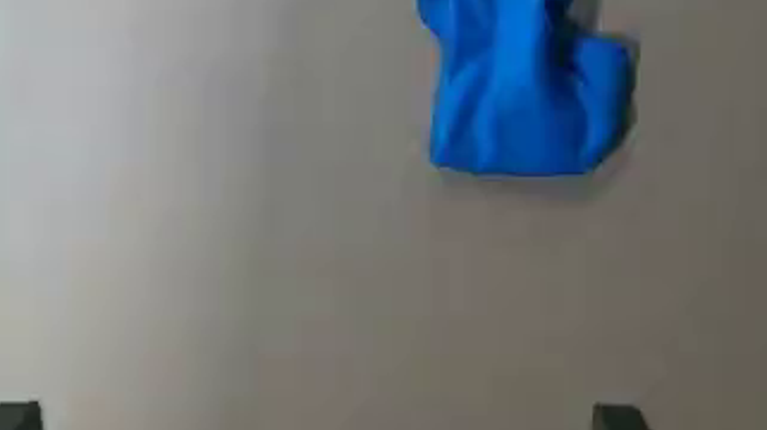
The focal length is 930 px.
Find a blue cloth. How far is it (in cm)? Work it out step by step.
Position in the image: (534, 91)
Endpoints: (440, 43), (622, 43)
Size in the image = 622 - 440 = 182 px
Physical size ~ 10.9 cm
Depth = focal length * physical size / size in the image = 930 * 10.9 / 182 = 55.7 cm
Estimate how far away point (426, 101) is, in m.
0.58
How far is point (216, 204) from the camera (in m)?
0.59
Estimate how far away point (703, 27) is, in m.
0.57
